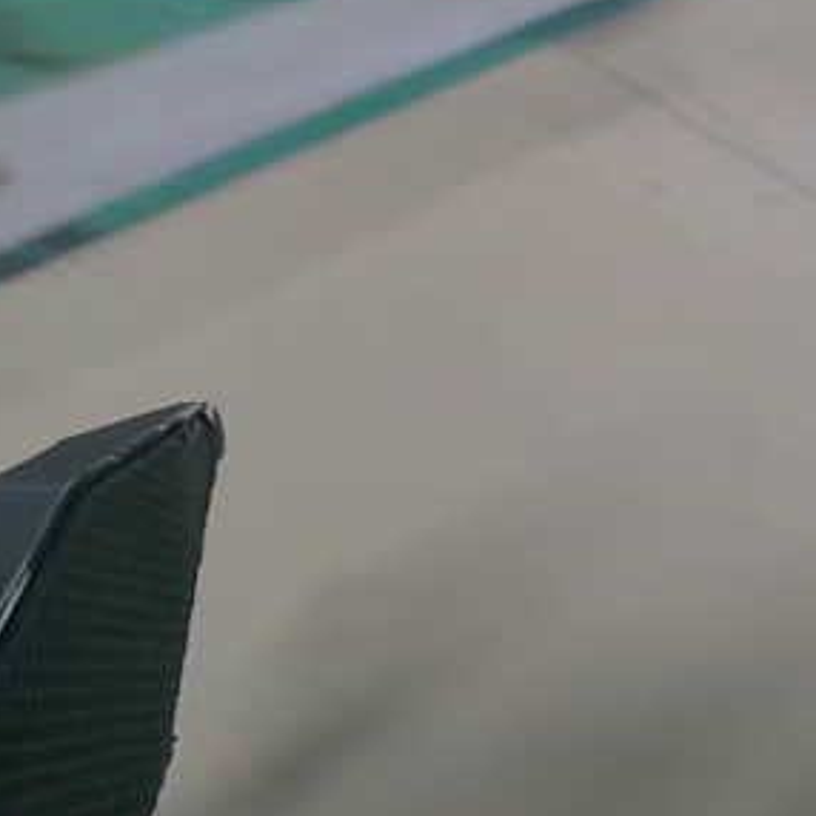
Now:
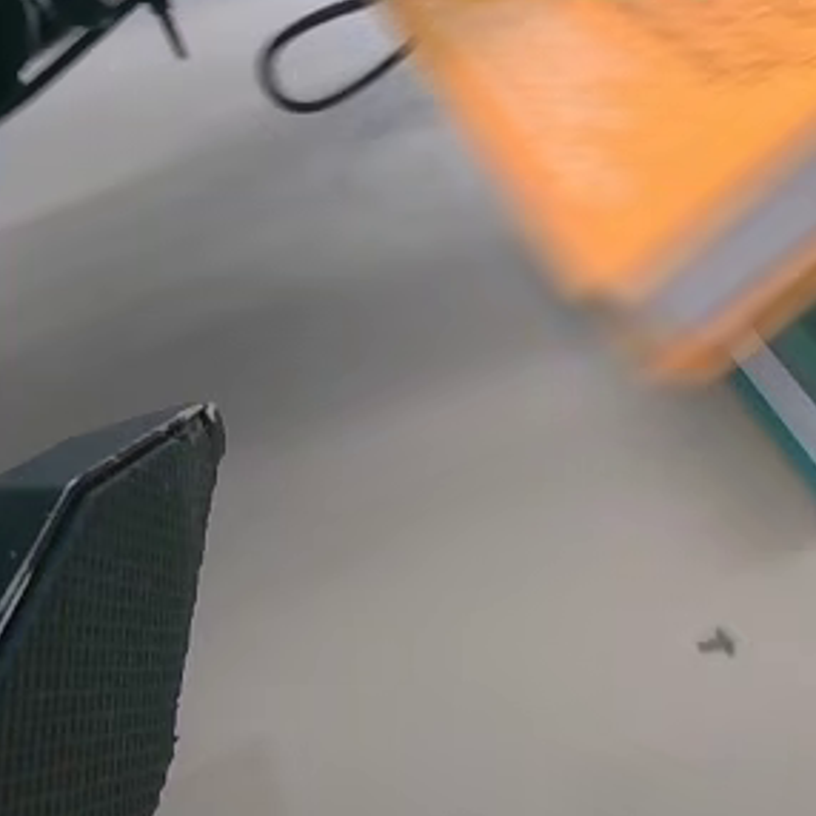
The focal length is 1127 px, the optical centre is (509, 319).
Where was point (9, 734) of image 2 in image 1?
on the gripper
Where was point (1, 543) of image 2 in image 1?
on the gripper
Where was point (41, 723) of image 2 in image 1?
on the gripper
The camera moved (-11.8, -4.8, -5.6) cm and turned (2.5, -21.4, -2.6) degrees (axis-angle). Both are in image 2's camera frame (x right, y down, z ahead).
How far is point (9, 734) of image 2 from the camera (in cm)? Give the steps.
Same point in image 1: it moves with the camera, so can't triangulate
Estimated depth: about 6.2 cm
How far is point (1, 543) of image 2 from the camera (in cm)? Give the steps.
Same point in image 1: it moves with the camera, so can't triangulate
Estimated depth: about 7.1 cm
